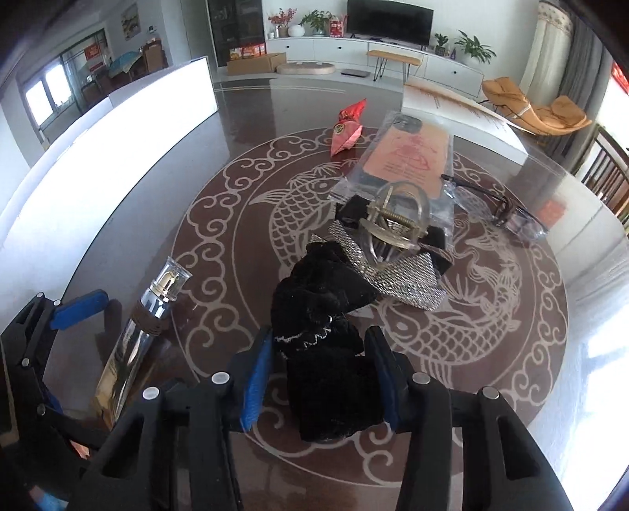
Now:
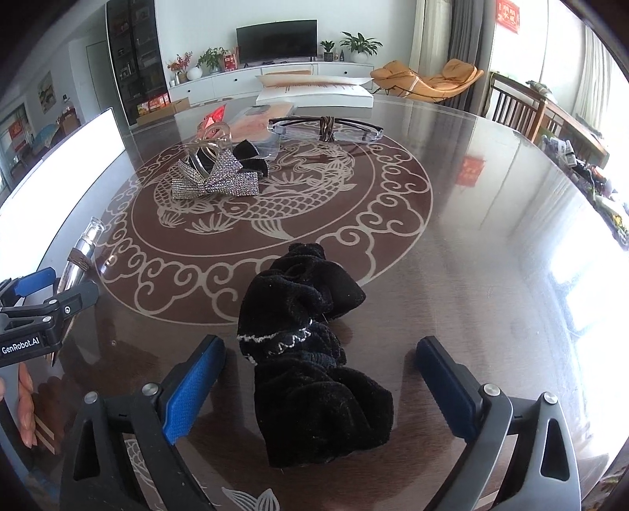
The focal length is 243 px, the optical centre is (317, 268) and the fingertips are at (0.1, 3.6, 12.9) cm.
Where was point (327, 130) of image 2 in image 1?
[504, 216]
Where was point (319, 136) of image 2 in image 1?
[492, 217]
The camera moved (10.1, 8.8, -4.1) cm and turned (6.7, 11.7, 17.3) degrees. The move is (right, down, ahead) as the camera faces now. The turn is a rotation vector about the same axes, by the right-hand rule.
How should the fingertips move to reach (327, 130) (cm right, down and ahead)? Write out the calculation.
Same point in image 1: (504, 216)
Lens distortion: too large to triangulate
Estimated depth ≈ 24.3 cm
Right of the camera ≈ 1.1 cm
Down from the camera ≈ -15.7 cm
Offset = (right, down, depth) - fingertips = (1.1, -15.7, 24.3) - (0.1, 3.6, 12.9) = (1.0, -19.3, 11.4) cm
Between the fingers? no
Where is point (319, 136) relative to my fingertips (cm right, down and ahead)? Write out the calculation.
Same point in image 1: (492, 217)
Lens distortion: too large to triangulate
Estimated depth ≈ 25.3 cm
Right of the camera ≈ 0.2 cm
Down from the camera ≈ -15.3 cm
Offset = (right, down, depth) - fingertips = (0.2, -15.3, 25.3) - (0.1, 3.6, 12.9) = (0.1, -18.9, 12.4) cm
Between the fingers? no
